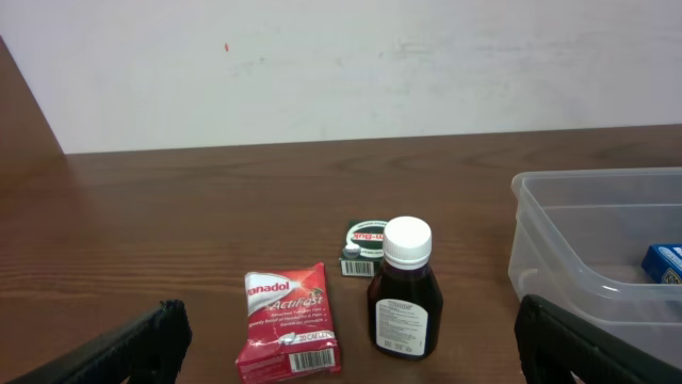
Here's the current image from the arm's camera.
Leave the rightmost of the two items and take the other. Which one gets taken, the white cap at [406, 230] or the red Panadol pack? The red Panadol pack.
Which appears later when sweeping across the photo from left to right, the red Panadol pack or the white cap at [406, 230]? The white cap.
